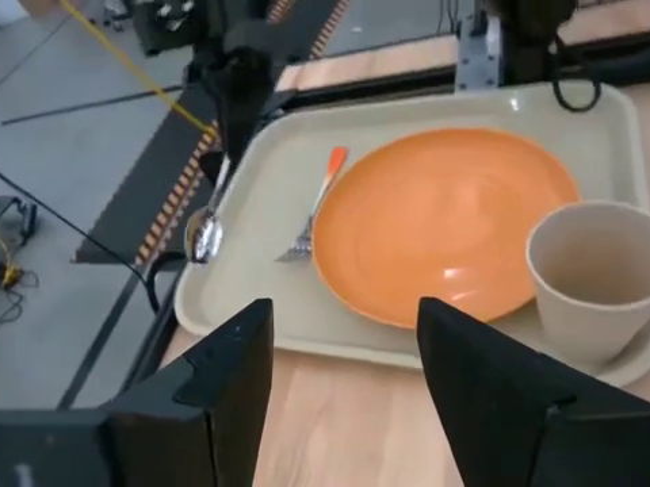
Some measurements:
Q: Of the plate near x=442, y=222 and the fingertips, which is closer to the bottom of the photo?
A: The fingertips
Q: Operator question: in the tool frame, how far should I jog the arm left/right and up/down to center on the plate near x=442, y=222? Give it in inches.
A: Right: 4.9 inches, then down: 2.9 inches
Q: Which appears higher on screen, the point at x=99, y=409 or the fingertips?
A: The fingertips
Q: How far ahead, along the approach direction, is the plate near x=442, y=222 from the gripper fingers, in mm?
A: 331 millimetres
